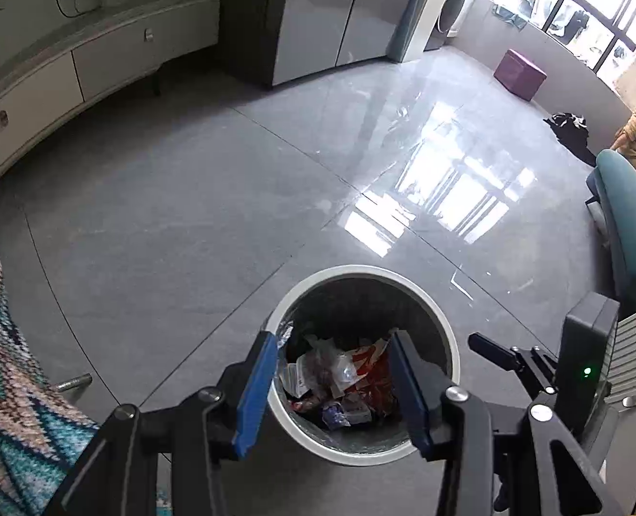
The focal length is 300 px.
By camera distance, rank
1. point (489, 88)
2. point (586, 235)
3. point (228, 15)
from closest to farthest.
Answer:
point (228, 15) < point (586, 235) < point (489, 88)

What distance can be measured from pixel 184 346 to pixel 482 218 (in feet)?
3.111

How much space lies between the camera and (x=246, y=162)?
0.810 metres

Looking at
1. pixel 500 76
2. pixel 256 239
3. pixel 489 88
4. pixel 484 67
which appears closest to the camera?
pixel 256 239

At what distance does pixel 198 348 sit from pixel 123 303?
20.7 centimetres

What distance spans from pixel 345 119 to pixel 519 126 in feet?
4.367

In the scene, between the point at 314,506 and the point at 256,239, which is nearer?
the point at 314,506

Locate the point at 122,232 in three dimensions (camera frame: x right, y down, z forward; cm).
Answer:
(-49.4, -6.5, 62.9)

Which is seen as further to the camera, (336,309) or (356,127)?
(356,127)

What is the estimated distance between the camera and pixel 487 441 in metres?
0.059

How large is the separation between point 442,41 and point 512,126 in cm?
111.5

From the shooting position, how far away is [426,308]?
0.376 m

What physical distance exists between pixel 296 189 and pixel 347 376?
21.09 inches

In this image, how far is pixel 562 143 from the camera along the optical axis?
1.612 meters

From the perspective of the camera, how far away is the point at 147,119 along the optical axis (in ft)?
2.777

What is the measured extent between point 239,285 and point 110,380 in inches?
14.23

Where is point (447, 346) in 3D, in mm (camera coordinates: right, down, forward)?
(168, 117, 350)

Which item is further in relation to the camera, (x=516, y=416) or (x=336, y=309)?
(x=336, y=309)

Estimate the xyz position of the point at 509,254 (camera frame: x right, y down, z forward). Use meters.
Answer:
(0.627, -0.013, 0.832)

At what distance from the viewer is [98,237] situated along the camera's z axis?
607mm

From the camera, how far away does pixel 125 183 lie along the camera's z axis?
703 mm

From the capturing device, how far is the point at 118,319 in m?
0.528

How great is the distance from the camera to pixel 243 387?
0.095 meters
